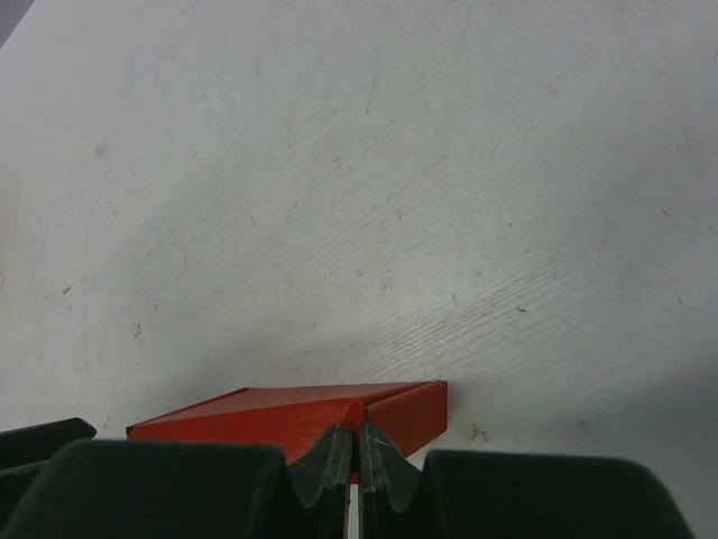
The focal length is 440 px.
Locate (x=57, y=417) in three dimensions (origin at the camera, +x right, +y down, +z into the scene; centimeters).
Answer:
(-25.5, 12.7, 37.2)

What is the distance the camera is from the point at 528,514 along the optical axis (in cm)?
3.6

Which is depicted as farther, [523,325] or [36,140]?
[36,140]

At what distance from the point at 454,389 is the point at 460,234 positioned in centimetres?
7.5

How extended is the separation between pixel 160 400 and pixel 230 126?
0.199 meters

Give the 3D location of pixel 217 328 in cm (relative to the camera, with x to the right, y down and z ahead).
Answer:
(-9.2, 4.0, 29.1)

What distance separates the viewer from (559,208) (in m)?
0.196

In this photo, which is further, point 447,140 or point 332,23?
point 332,23

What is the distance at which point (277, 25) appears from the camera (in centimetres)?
29.6

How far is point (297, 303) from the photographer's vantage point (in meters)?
0.261

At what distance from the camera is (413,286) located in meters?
0.226

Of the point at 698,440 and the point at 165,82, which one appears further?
the point at 165,82

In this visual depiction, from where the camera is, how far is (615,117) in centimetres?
18.8

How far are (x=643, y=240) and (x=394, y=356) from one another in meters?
0.123

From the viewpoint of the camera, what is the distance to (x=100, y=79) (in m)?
0.401

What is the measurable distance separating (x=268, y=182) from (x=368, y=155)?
7.3 centimetres

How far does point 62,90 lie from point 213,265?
0.296m

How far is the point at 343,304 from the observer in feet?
0.804

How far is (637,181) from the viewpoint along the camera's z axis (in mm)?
182

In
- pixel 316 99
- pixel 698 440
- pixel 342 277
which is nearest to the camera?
pixel 698 440

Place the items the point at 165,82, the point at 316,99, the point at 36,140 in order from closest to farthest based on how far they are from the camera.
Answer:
the point at 316,99 < the point at 165,82 < the point at 36,140

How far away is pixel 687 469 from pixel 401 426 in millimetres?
107

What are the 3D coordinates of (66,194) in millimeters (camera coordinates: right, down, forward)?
(-270, -68, 407)
